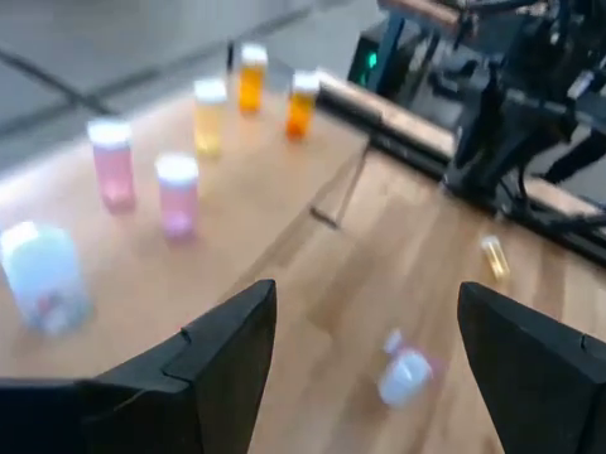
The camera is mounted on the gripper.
Question: what sideways direction should the white cap at (207, 87) move in to be centred in the image horizontally?
Answer: Right.

Question: Quick check: if the gripper pushes 4 cm straight ahead, do the fingertips stop short of the white bottle at (39, 254)?
Answer: Yes.

Question: To end up at the white cap at (207, 87), does the white bottle at (39, 254) have to move farther from the camera or closer to it?
Answer: Farther.

Question: quick one: in the image, would the white cap at (207, 87) go down or up to get to the white bottle at (39, 254)?
Answer: Down.

Question: down or up in the image to keep the gripper away from the pink bottle at (106, 130)?
Answer: Down.

Question: Does the pink bottle at (106, 130) have to move left or right to be centred horizontally in the picture?
Answer: Right.

Question: Determine whether the gripper fingers lie to the left or right of the white bottle at (39, 254) in image coordinates.
Answer: Right.

